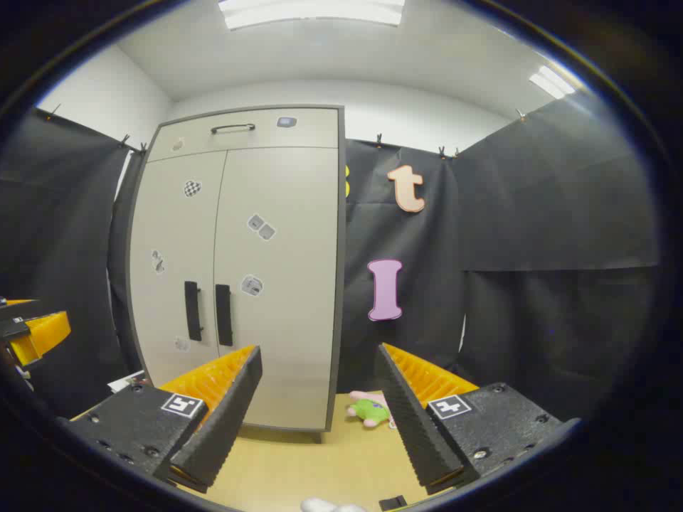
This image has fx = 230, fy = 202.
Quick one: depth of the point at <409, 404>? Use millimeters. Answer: 78 mm from the camera.
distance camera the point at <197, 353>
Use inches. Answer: Close to 15.8 in.
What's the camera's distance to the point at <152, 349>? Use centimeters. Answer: About 37.9 cm from the camera.
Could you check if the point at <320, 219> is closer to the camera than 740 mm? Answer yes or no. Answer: yes
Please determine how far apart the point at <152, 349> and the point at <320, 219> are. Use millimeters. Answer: Just about 558 mm.
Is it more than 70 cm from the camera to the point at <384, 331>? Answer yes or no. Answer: yes
